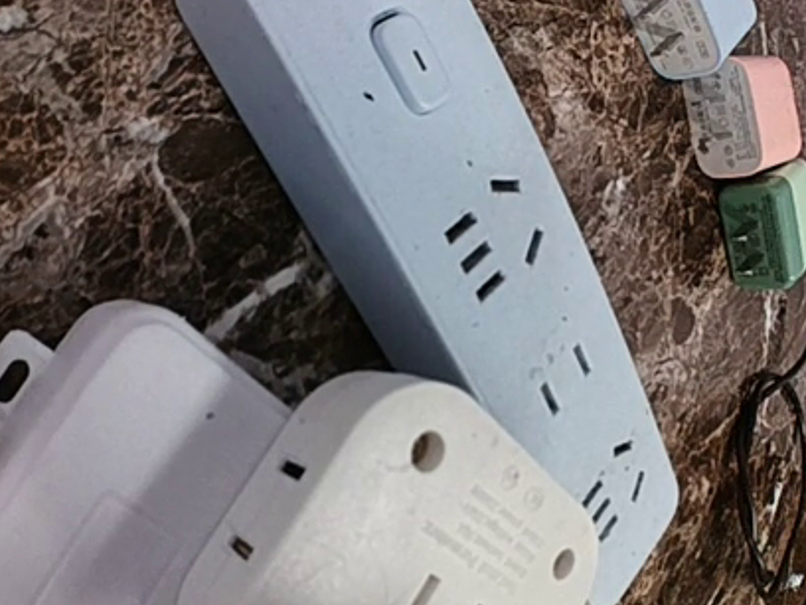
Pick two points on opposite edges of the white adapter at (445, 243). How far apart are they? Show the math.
Physical span ~ 4.7 cm
Edge pixels: (353, 298), (555, 179)
Apparent span = sqrt((555 - 353)**2 + (298 - 179)**2) = 234 px
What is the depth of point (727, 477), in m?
0.252
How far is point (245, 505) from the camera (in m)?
0.089
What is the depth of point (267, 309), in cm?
12.7
